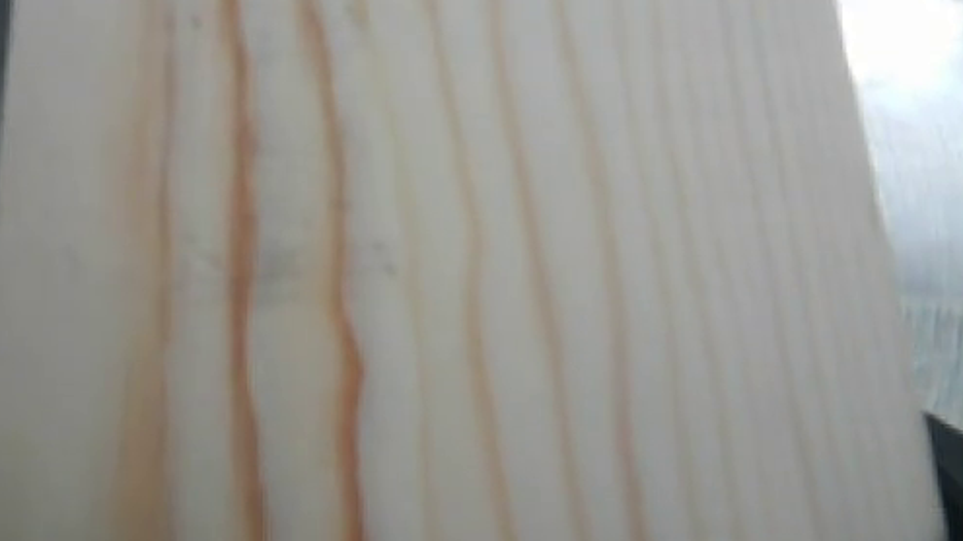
Input: The plate near column 958, row 158 vs. the wooden cube near column 434, row 296 — which is nearer the gripper?
Options: the wooden cube | the plate
Output: the wooden cube
